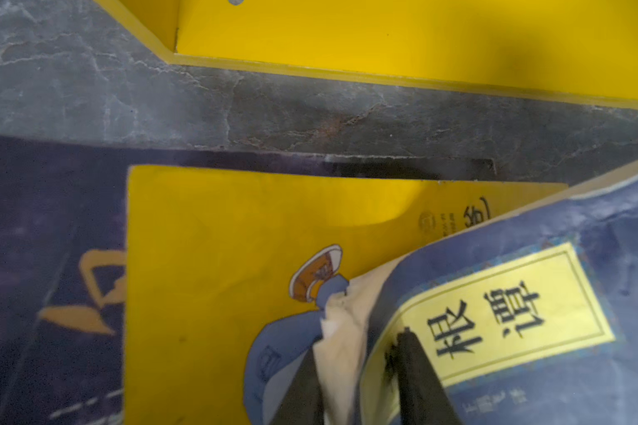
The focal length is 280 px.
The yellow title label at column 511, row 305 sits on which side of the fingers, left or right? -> right
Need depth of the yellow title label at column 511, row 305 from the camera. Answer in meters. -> 0.088
